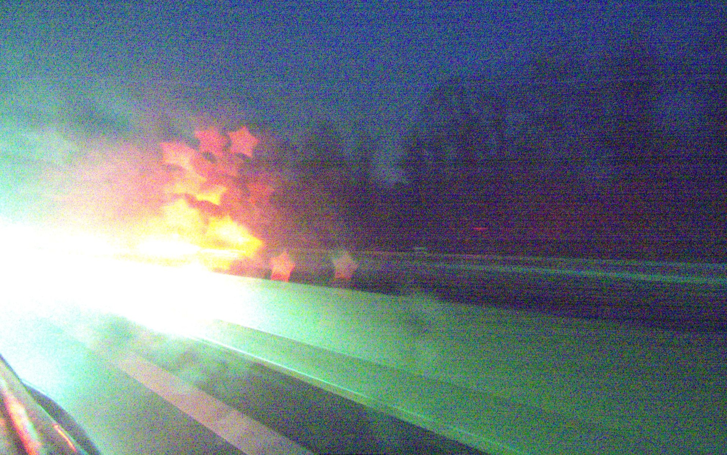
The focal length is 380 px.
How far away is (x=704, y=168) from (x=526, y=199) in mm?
14258

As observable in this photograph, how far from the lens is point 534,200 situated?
3965cm

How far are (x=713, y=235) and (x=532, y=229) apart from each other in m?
13.1

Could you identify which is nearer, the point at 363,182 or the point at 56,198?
the point at 56,198

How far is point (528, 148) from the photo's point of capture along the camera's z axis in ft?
130

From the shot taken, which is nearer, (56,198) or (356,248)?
(56,198)

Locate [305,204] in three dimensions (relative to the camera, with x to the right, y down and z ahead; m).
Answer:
(-7.43, -3.00, 53.29)

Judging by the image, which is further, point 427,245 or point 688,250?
point 427,245

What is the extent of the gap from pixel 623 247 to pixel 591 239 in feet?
8.74

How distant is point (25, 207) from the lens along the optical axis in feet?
12.7

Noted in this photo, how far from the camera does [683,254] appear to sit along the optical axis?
28.3 metres

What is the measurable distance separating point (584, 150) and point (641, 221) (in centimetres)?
1384

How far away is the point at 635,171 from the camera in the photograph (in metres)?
34.7

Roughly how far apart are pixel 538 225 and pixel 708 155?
14207mm

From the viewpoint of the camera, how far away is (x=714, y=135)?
46.1 metres

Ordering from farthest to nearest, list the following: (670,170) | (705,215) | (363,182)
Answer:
(363,182) > (670,170) > (705,215)

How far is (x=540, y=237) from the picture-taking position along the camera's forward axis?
35.9m

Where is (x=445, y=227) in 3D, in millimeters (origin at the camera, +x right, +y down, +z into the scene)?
(10133, 156, 43777)

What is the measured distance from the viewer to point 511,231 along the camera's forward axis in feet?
127

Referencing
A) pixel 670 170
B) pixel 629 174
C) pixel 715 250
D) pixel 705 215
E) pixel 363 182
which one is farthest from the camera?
pixel 363 182

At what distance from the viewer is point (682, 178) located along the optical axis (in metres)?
36.0

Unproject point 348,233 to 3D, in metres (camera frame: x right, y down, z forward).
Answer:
(-1.16, 0.96, 49.57)

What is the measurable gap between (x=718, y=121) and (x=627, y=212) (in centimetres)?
2590
